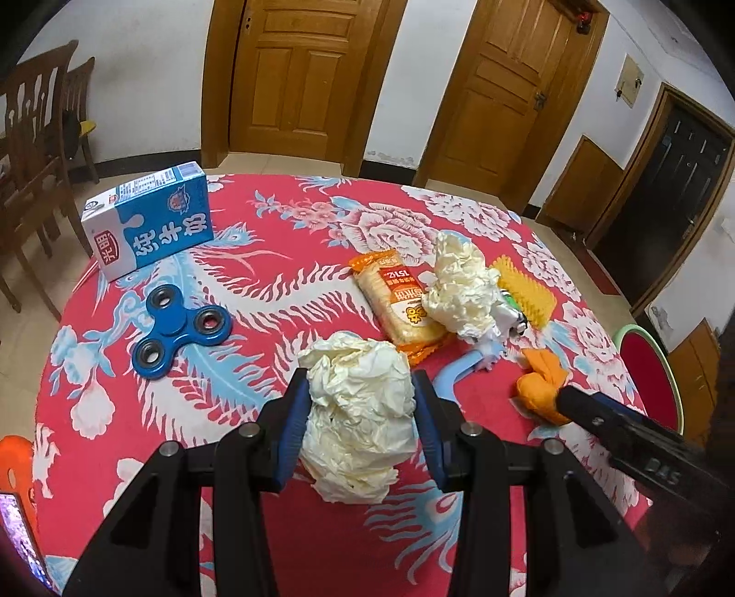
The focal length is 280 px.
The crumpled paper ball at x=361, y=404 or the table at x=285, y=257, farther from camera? I'd go with the table.
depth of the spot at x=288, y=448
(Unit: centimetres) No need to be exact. Close to 7 cm.
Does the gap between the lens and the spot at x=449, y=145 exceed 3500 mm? No
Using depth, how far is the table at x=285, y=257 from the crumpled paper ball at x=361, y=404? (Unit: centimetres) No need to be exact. Around 16 cm, point to point.
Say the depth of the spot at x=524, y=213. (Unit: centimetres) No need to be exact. Somewhere near 195 cm.
